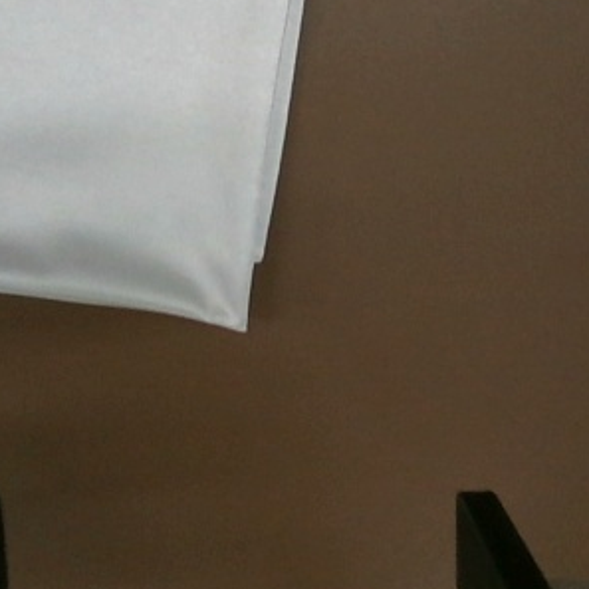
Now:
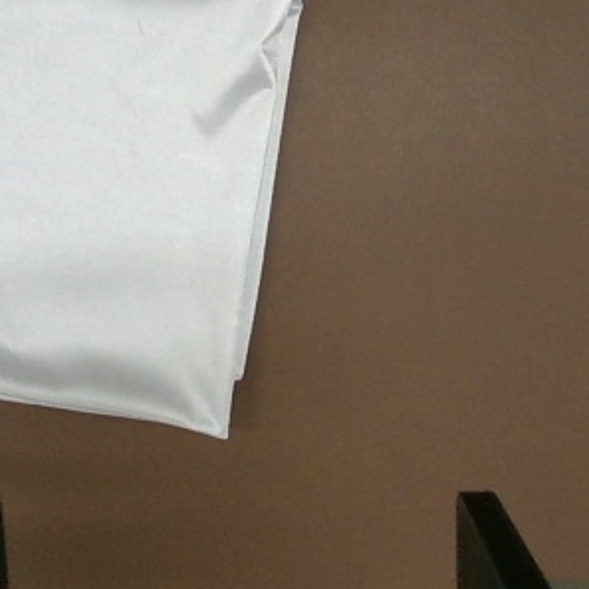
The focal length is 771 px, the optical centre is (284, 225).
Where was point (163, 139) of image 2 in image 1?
out of view
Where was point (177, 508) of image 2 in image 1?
[187, 408]
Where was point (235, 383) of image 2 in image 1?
[254, 266]
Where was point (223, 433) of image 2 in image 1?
[241, 325]
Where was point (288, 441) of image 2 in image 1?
[316, 331]
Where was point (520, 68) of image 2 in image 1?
out of view
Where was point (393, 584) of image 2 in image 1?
[431, 484]
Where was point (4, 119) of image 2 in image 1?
out of view
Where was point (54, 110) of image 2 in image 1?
out of view
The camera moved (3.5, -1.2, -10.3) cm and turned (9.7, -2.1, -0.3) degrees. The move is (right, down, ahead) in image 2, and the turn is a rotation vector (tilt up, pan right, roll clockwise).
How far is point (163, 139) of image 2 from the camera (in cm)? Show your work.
Same point in image 1: out of view, so can't triangulate
Estimated depth ~ 56.3 cm
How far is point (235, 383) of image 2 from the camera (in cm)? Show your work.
Same point in image 1: (254, 266)
Lens distortion: small
With the camera's turn undone = (254, 266) rotated by (-9.7, 2.1, 0.3) degrees = (281, 399)
Disparity in x = 281 - 235 = 46 px
Pixels from centre = 281 - 284 = -3 px
Depth = (focal length * move right - pixels from centre * move ahead) / disparity = (771 * 3.5 - (-3) * (-10.3)) / 46 = (2698.5 - 30.9) / 46 = 2667.6 / 46 = 58.0 cm
